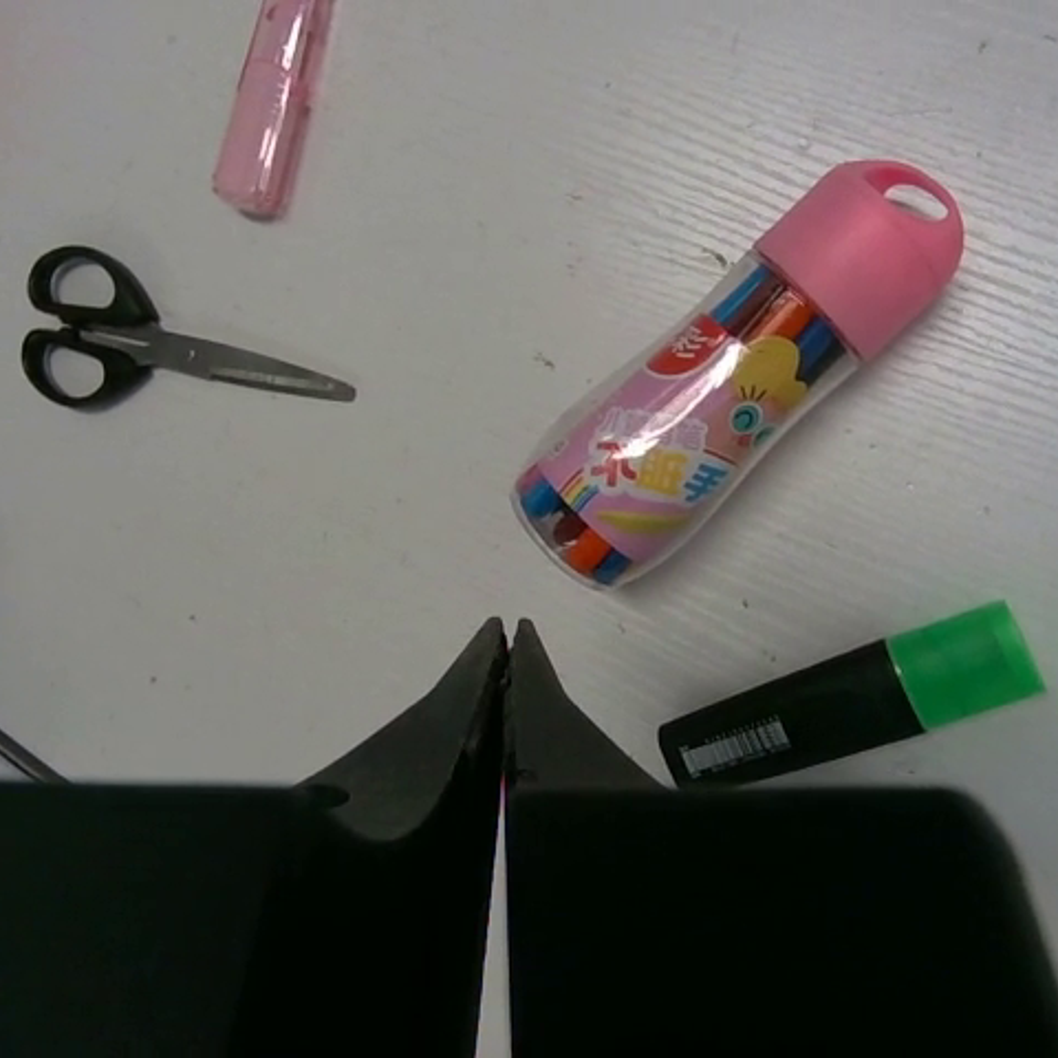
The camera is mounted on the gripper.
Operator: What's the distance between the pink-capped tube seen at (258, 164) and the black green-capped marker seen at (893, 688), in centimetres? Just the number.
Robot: 27.1
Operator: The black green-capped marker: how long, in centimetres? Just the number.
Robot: 10.4
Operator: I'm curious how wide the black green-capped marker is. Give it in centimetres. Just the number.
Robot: 2.6
